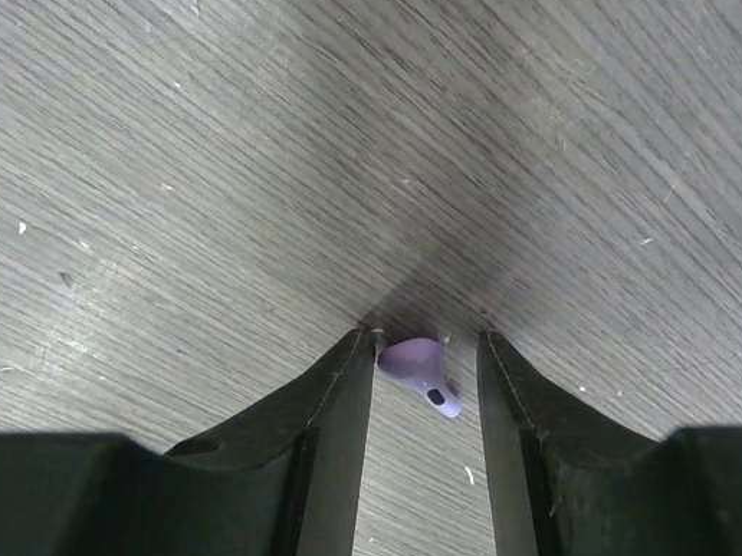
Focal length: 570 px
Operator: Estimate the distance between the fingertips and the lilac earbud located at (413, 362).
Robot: 0.7 cm
